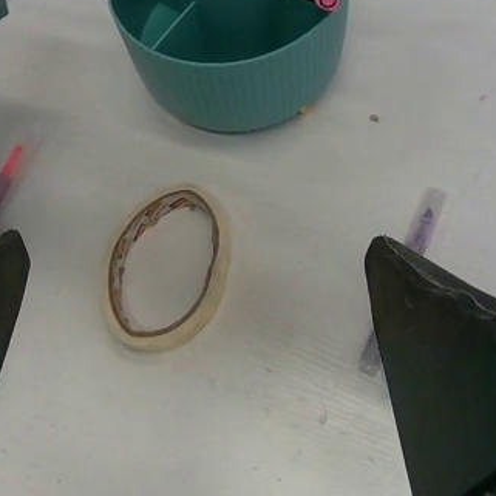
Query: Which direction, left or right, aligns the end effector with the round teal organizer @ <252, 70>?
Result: I'd say right.
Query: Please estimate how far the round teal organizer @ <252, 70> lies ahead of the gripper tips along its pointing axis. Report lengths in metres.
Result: Looks like 0.180 m.
